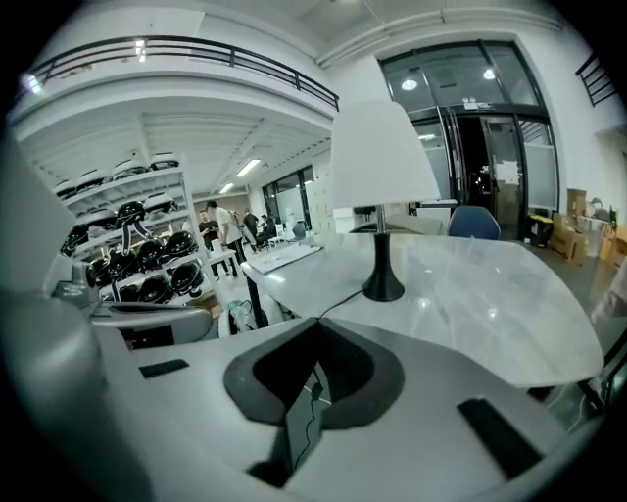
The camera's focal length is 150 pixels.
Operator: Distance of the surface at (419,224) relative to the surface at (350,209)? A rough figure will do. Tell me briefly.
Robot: Best guess: 5 feet.
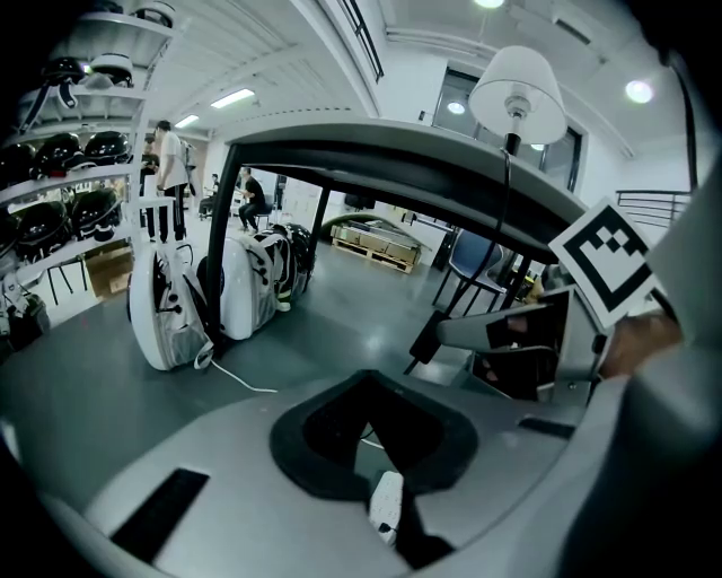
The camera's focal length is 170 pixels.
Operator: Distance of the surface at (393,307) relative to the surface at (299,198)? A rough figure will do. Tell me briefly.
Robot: Best guess: 10 feet.
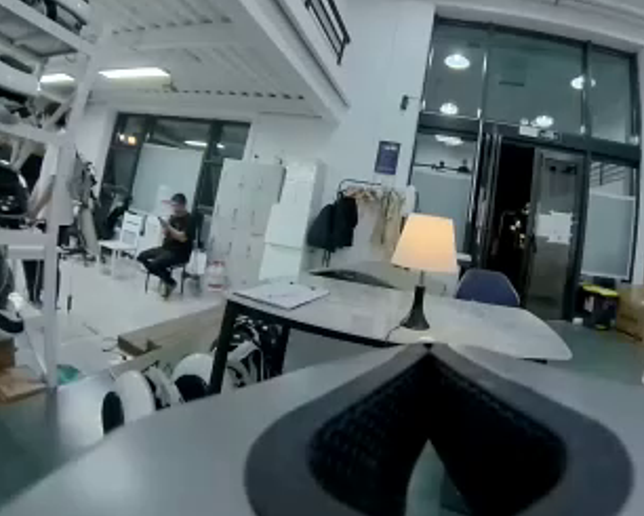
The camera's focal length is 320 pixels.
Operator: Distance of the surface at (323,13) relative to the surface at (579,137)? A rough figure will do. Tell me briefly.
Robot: Best guess: 12 feet.
